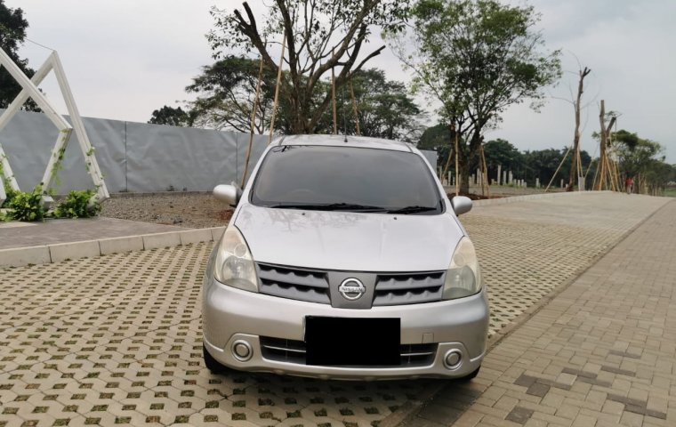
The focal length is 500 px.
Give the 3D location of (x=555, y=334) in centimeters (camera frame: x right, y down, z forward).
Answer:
(192, 106, 440)

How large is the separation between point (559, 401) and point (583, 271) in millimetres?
4727

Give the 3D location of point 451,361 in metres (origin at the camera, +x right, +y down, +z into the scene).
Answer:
(0.60, 0.79, 2.66)

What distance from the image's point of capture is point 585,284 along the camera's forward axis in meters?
6.45

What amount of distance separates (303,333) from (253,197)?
1.27 metres

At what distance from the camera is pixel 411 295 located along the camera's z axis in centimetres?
263

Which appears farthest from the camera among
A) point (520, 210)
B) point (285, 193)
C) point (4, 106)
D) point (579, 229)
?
point (4, 106)

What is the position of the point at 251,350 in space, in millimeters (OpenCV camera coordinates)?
(-447, 708, 2572)

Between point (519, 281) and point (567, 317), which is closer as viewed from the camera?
point (567, 317)

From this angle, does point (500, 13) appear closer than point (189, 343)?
No

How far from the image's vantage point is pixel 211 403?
287 centimetres

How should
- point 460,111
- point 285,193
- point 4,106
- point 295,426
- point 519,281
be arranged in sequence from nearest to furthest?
point 295,426 < point 285,193 < point 519,281 < point 460,111 < point 4,106

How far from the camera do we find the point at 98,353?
353cm

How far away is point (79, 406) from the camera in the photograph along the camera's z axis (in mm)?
2766

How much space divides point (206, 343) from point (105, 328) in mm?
1648

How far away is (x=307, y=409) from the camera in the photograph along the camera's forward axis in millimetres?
2854

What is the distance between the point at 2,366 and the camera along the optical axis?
3234 millimetres

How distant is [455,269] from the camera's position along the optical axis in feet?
9.15

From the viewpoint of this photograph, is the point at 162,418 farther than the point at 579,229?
No

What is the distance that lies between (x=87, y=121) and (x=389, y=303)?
13.8 m

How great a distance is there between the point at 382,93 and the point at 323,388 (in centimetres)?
4145

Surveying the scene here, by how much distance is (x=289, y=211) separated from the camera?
3.21 meters

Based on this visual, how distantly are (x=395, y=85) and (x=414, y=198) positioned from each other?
140ft
